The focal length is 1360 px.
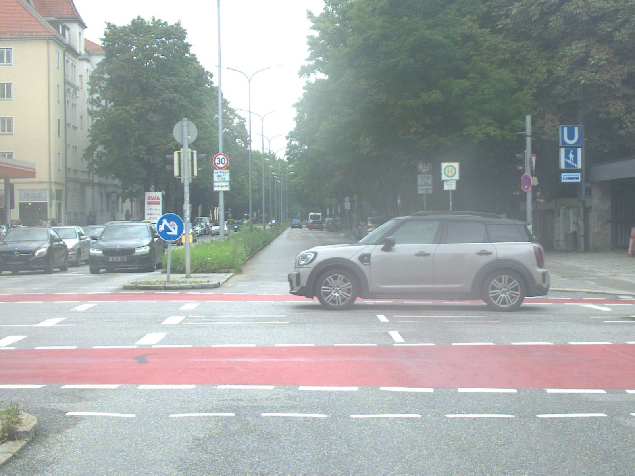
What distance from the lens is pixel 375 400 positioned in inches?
448

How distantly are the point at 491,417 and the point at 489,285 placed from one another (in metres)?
11.3

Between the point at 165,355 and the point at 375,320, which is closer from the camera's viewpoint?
the point at 165,355

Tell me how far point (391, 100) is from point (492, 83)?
3562mm

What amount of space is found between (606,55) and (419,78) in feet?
20.6

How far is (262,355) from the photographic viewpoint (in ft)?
49.1

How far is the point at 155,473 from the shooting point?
26.5 feet

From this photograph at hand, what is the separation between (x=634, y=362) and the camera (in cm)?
1420

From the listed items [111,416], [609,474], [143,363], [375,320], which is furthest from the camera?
[375,320]

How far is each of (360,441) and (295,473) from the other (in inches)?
48.0

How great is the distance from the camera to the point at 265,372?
43.7 ft

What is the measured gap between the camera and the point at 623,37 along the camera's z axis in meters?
46.3

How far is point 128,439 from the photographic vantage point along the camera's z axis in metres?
9.34

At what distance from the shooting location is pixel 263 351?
50.9 ft

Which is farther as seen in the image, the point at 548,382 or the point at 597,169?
the point at 597,169

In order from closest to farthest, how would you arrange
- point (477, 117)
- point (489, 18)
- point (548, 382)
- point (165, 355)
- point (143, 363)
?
point (548, 382) → point (143, 363) → point (165, 355) → point (477, 117) → point (489, 18)

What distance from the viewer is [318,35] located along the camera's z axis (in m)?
71.9

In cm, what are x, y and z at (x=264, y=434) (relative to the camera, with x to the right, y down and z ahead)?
(-37, 138, 960)

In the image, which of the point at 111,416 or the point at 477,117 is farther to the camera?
the point at 477,117

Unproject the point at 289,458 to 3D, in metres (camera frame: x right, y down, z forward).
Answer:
(-0.18, 1.39, 8.62)

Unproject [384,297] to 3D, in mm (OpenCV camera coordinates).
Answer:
(1075, 948, 21789)

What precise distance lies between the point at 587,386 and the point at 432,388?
1.39 m

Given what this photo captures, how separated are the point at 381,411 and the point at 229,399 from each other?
1.44 metres
